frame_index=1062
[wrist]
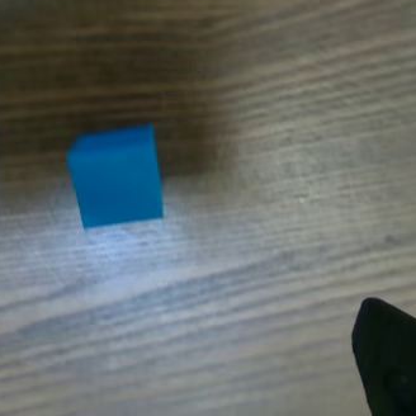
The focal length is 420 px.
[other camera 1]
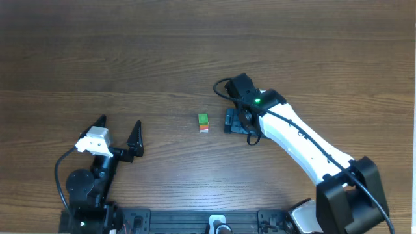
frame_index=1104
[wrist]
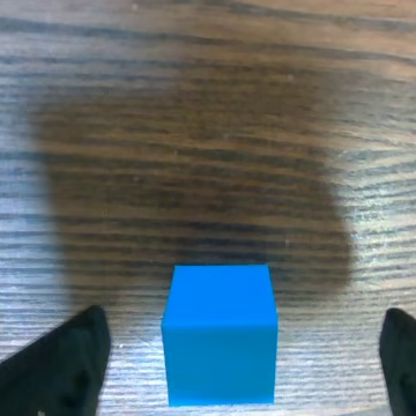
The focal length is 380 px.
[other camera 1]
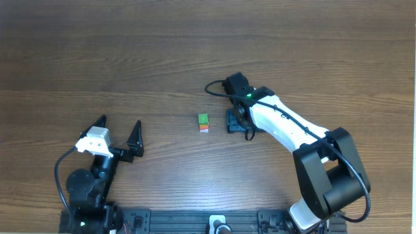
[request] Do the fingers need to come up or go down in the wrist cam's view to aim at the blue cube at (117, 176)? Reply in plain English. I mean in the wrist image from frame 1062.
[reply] Up, in its own frame.
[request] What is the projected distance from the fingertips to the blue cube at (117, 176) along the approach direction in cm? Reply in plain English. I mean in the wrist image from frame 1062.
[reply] Something like 3.9 centimeters.
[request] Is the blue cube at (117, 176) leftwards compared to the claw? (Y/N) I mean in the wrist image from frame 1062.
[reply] Y
